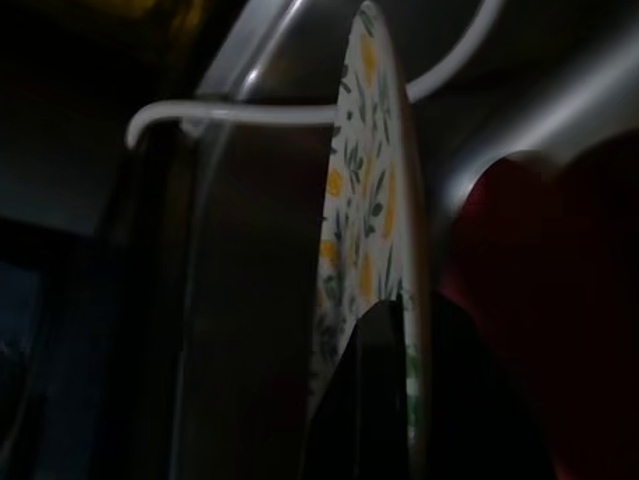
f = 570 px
Q1. Looking at this photo, what's the depth of the surface at x=160, y=449?
A1. approx. 28.5 centimetres

Q2. How far is the surface at x=123, y=207 from where the picture was taken?
A2. approx. 37.8 centimetres

Q3. Could you estimate how far the surface at x=485, y=27 is from the camera?
A3. approx. 28.9 centimetres

Q4. Would you say the surface at x=576, y=44 sits under 40 centimetres away from the camera?
A4. yes

Q5. What's the camera's distance to the surface at x=190, y=133?
A5. approx. 37.3 centimetres

Q6. Which is nearest the camera out of the surface at x=146, y=466 and the surface at x=385, y=325?
A6. the surface at x=385, y=325

Q7. If I drew a straight line from the surface at x=190, y=133 to the surface at x=146, y=466, how long would it be?
A7. approx. 20.0 centimetres

